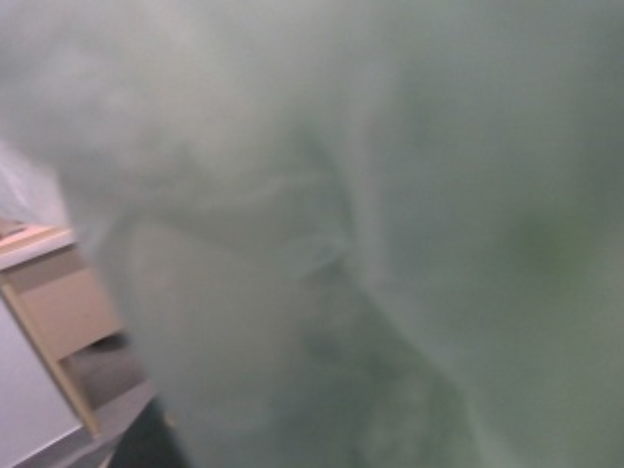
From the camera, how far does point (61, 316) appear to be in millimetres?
1385

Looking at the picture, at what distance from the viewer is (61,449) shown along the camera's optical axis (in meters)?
1.420

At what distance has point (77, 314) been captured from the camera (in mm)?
1413

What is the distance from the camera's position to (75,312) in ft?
4.623

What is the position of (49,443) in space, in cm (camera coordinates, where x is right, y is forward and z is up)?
(-84.9, 140.4, -68.1)

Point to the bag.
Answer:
(387, 217)

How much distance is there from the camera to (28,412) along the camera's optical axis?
135.5cm

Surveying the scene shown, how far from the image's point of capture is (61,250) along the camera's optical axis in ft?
4.447

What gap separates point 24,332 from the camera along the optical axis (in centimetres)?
131.2

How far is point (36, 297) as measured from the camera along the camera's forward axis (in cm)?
132.7

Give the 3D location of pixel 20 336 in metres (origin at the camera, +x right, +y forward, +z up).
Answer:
(-0.876, 1.309, -0.309)
